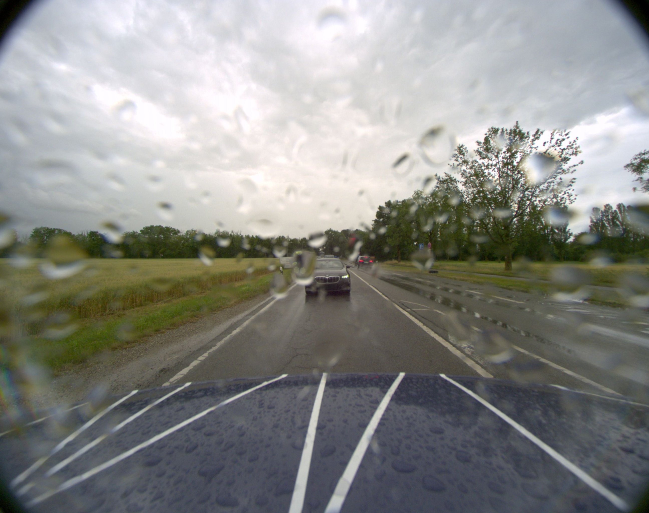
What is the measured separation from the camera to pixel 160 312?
775cm

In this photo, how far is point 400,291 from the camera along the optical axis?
10.4 meters

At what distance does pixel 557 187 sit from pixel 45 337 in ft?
97.3

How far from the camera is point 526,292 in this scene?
11.8 m

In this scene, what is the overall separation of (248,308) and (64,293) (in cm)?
579

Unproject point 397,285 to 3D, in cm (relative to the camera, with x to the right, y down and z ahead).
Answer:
(406, 151, 1286)

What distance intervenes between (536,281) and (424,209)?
26.5 meters

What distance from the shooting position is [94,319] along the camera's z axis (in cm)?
696

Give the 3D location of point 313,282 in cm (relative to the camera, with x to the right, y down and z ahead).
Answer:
(-49, 95, 900)

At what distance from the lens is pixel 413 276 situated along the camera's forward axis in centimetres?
1922

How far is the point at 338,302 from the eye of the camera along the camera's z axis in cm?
828

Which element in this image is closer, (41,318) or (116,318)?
(41,318)

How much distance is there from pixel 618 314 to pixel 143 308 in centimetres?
1607

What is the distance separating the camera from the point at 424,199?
39804 millimetres

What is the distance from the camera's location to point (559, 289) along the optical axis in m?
11.7

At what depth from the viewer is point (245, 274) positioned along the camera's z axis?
19.7 m

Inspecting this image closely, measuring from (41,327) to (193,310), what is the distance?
132 inches

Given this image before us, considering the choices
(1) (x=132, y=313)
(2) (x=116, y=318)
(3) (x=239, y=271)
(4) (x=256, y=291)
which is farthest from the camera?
(3) (x=239, y=271)

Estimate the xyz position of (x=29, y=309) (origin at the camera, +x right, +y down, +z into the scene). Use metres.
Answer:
(-7.26, 1.23, 5.58)

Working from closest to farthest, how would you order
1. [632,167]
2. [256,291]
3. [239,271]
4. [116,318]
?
[116,318] < [256,291] < [632,167] < [239,271]

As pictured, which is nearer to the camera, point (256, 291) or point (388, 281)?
point (256, 291)

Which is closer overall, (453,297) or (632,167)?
(453,297)

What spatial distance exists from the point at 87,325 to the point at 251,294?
4839mm
